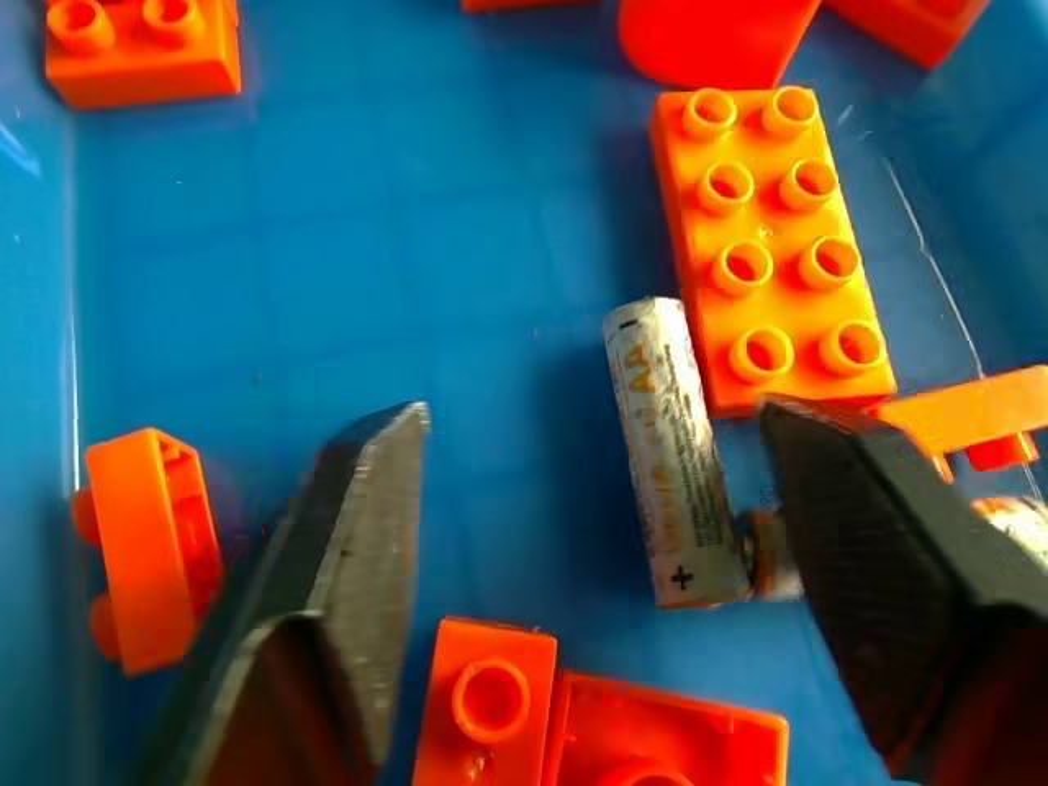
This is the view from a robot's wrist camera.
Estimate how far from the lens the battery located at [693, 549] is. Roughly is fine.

I'd estimate 9 cm.

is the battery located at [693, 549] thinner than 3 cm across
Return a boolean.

true

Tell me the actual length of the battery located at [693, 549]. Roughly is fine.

I'd say 5 cm.

